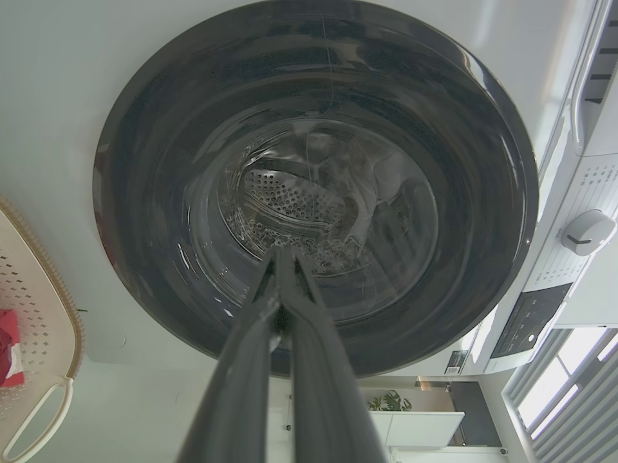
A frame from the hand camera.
Let me know the depth of point 156,44. (in centimeters) Format: JSON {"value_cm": 27.3}
Compare point 593,120 with point 474,317: which one is closer to the camera? Format: JSON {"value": "point 593,120"}
How far is point 268,122 from where the picture was taken (centimeters)? Format: JSON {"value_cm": 33.2}
Camera-to-point 211,204 range (centimeters)? Format: JSON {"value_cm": 38.9}
